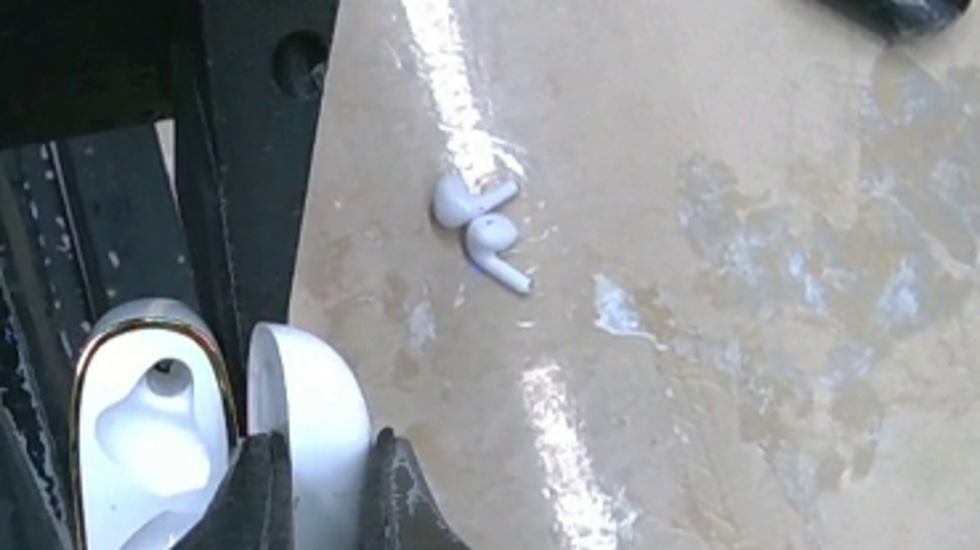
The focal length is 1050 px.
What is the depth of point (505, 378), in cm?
36.7
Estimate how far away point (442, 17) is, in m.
0.386
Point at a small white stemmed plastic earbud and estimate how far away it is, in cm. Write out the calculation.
Position in the image: (490, 235)
Opposite edges: (487, 217), (502, 281)
Apparent size = sqrt((502 - 487)**2 + (281 - 217)**2) = 66 px
Real size ~ 2.3 cm
Distance = focal length * real size / apparent size = 1050 * 2.3 / 66 = 36.6 cm
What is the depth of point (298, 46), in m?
0.139
